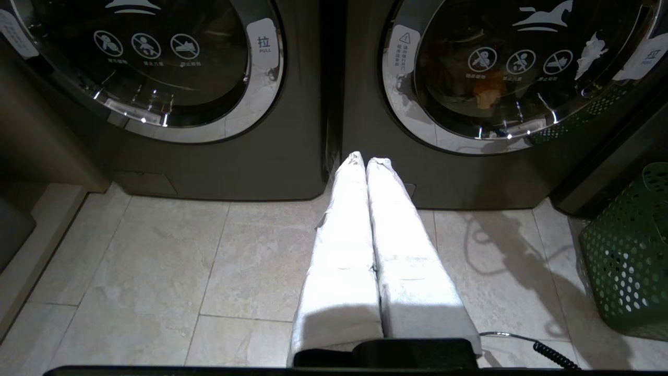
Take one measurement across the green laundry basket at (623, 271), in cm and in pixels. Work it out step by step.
True span ≈ 36.1 cm
Edges: (623, 191), (623, 333)
Apparent span = 333 − 191 = 142 px
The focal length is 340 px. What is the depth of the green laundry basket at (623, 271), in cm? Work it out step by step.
Depth = focal length × true span / apparent span = 340 × 36.1 / 142 = 86.4 cm
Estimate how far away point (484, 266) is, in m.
0.996
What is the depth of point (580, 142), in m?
0.835
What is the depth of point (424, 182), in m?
0.973
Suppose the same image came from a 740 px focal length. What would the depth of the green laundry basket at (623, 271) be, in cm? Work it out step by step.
Depth = focal length × true span / apparent span = 740 × 36.1 / 142 = 188.1 cm
